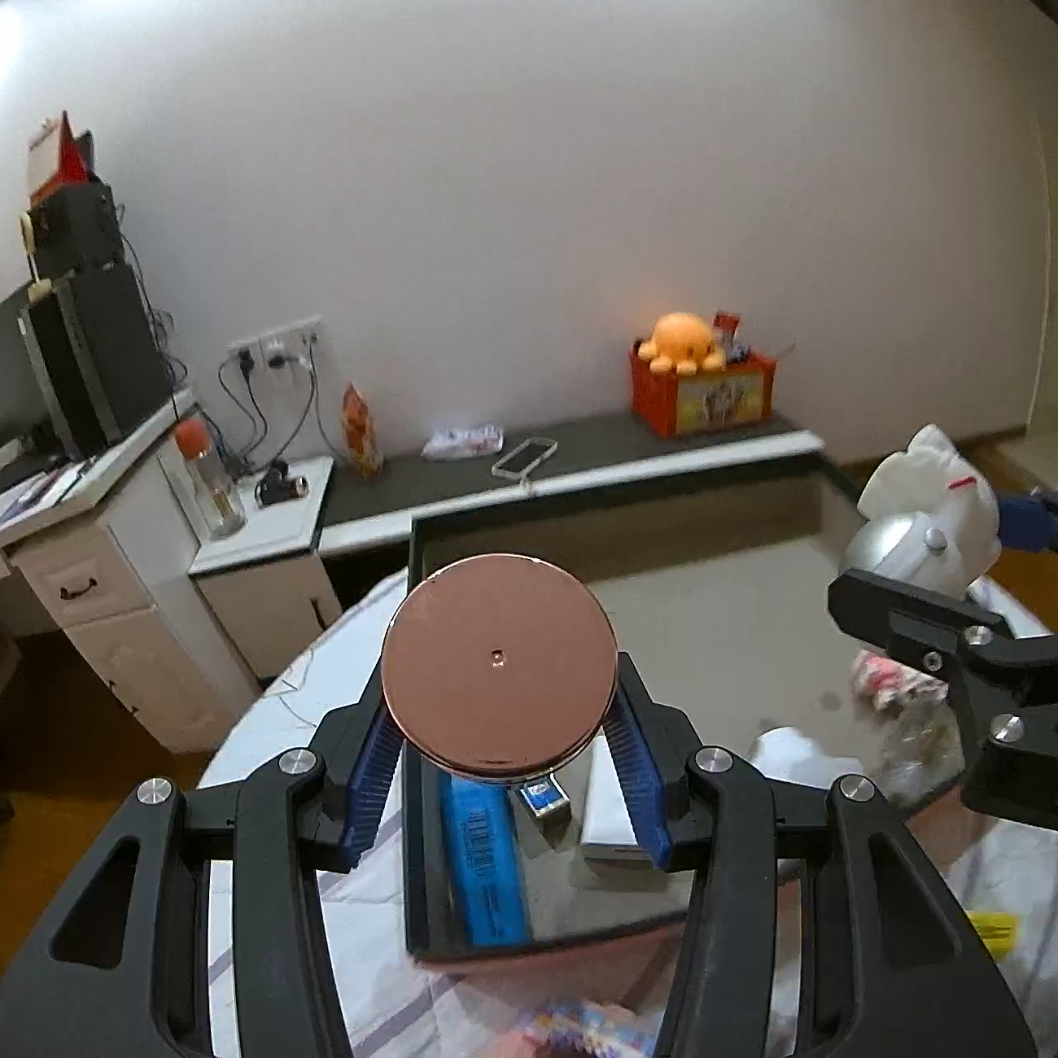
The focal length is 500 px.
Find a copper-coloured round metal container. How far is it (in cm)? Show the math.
Location: (500, 652)
Opposite edges: (382, 668), (616, 668)
Span in pixels = 616 - 382 = 234 px
Physical span ≈ 4.4 cm
Depth = focal length × physical span / span in pixels = 500 × 4.4 / 234 = 9.4 cm
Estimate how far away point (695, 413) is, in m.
1.091
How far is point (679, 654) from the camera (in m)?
0.248
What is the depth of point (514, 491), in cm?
101.3
